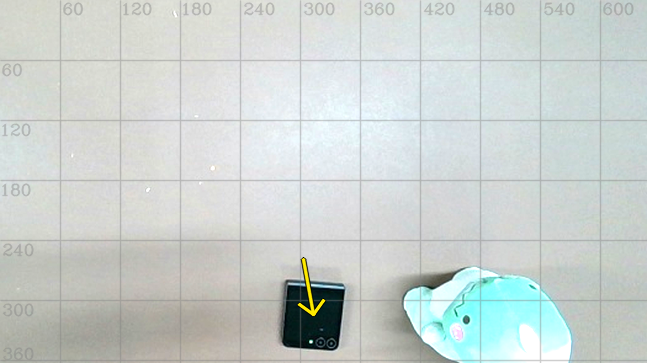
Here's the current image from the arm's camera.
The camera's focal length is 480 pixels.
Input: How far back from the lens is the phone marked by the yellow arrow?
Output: About 585mm.
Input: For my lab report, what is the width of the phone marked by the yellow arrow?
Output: Approximately 71mm.
